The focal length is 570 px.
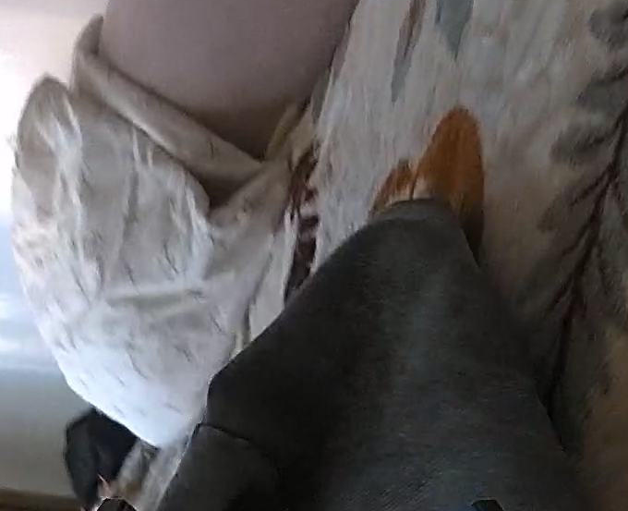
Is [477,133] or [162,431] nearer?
[477,133]

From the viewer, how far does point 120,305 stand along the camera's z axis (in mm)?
494

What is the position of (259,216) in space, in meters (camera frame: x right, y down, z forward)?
(-0.041, -0.030, 0.439)

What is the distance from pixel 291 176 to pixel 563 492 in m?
0.348

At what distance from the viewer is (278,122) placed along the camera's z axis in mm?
484

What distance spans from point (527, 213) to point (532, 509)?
9.9cm

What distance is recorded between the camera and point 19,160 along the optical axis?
0.526 metres

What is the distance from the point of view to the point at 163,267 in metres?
0.462

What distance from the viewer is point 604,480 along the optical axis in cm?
12.9

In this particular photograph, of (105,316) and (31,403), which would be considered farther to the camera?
(31,403)

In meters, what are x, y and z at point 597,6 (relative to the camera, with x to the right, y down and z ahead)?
(0.095, -0.089, 0.164)

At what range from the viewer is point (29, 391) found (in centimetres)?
113.4

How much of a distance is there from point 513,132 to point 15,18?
707mm

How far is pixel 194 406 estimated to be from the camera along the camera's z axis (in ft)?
1.781

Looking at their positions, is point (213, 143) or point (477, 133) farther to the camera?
point (213, 143)

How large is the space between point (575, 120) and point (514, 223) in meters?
0.043

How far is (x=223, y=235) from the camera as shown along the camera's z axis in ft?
1.398

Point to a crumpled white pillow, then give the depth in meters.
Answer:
[130,259], 0.478 meters
